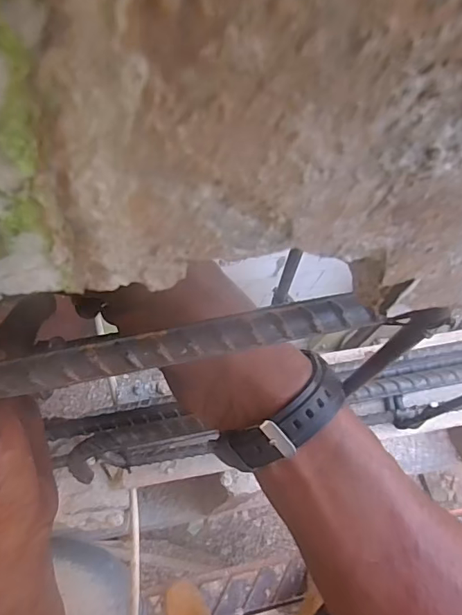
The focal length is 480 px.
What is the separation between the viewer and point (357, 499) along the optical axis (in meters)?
0.21

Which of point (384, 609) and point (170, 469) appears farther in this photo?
point (170, 469)

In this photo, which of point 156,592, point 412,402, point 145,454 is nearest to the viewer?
point 145,454

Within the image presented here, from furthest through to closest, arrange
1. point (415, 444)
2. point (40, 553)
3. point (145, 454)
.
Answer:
point (415, 444)
point (145, 454)
point (40, 553)

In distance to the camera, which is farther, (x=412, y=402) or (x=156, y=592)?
(x=156, y=592)

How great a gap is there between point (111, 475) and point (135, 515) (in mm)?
59

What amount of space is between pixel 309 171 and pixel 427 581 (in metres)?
0.18

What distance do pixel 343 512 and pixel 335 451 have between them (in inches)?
1.09

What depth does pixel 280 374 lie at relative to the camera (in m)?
0.21

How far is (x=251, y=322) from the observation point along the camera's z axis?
15.6cm

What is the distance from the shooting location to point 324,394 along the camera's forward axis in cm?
21.1

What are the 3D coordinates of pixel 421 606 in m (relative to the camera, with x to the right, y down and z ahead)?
(0.081, 0.131, 0.209)

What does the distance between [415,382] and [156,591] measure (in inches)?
45.78

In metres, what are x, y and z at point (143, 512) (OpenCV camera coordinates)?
(-0.129, 0.303, 0.656)

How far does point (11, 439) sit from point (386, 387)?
230 millimetres

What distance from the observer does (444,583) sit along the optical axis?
8.30 inches

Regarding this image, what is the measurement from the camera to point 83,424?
0.929 ft

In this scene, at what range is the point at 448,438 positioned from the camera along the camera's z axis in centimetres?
78.4

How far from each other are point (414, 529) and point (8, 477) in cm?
17.4

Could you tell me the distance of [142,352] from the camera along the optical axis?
0.479ft

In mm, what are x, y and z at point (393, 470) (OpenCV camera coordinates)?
(71, 75, 219)

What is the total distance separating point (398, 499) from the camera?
21.6 cm

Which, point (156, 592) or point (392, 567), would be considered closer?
point (392, 567)
